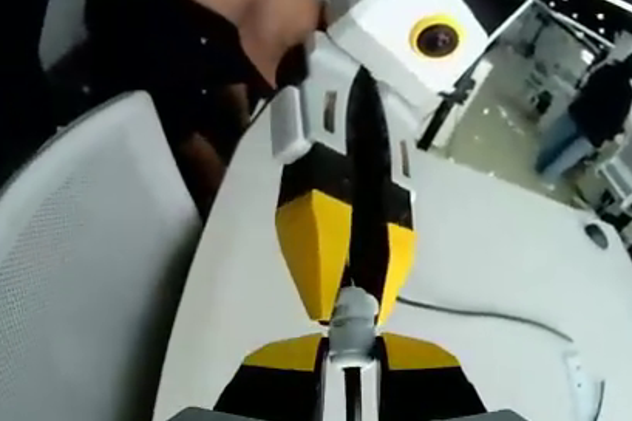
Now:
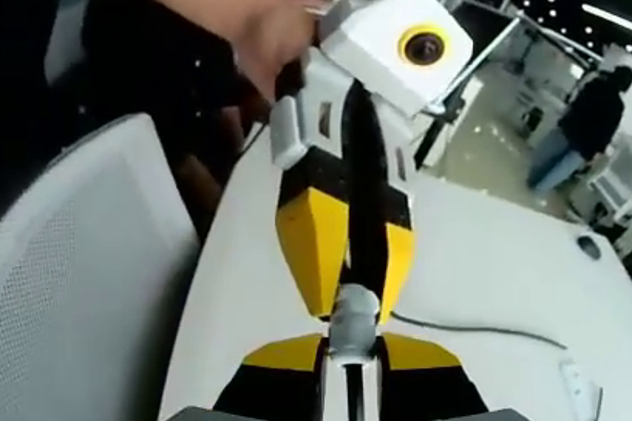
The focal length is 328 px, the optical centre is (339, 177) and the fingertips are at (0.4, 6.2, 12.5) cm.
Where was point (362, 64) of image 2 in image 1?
[370, 51]
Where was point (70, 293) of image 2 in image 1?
[67, 276]
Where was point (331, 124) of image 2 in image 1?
[336, 117]
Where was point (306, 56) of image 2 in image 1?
[311, 41]
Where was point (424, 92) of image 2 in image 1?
[435, 85]
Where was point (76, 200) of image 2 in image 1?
[73, 180]
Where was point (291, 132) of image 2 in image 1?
[293, 126]
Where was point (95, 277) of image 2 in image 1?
[92, 259]
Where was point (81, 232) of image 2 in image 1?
[78, 213]
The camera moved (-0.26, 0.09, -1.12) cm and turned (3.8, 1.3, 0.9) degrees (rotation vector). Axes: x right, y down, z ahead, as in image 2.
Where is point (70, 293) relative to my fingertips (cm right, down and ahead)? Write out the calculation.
Same point in image 1: (67, 276)
Lens distortion: noticeable, but triangulation still works here
Corrected for the turn = (67, 276) rotated by (-3.8, -1.3, -0.9) degrees = (49, 307)
Disparity in x = 49 - 70 = -21 px
Pixels from centre = 49 - 339 = -290 px
Depth = (focal length × move right - pixels from centre × move ahead) / disparity = (328 × (-0.26) - (-290) × (-1.12)) / (-21) = (-85.28 - 324.8) / (-21) = -410.08 / (-21) = 19.5 cm
Right of the camera ≈ -23.0 cm
Down from the camera ≈ 9.8 cm
Offset = (right, down, depth) - fingertips = (-23.0, 9.8, 19.5) - (0.4, 6.2, 12.5) = (-23.4, 3.6, 7.0) cm
Between the fingers? no
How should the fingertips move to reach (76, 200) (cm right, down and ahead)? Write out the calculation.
Same point in image 1: (73, 180)
Lens distortion: too large to triangulate
Depth by eye ≈ 21.8 cm
Right of the camera ≈ -23.1 cm
Down from the camera ≈ 2.0 cm
Offset = (right, down, depth) - fingertips = (-23.1, 2.0, 21.8) - (0.4, 6.2, 12.5) = (-23.5, -4.2, 9.3) cm
Between the fingers? no
